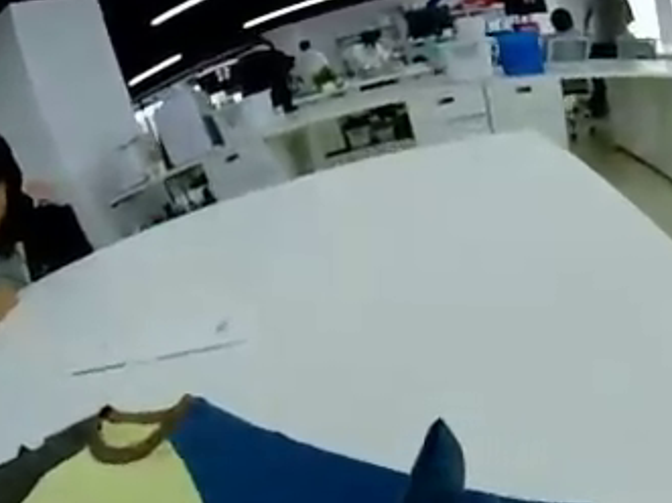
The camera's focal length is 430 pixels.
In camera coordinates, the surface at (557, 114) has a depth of 194.1 centimeters.
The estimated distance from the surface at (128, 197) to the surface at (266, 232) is 230.7 centimeters.
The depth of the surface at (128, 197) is 260.2 centimeters.
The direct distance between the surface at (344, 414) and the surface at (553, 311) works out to 18.3 centimeters.
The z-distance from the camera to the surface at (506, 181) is 58.7 centimeters.
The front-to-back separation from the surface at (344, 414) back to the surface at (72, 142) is 225.6 centimeters.
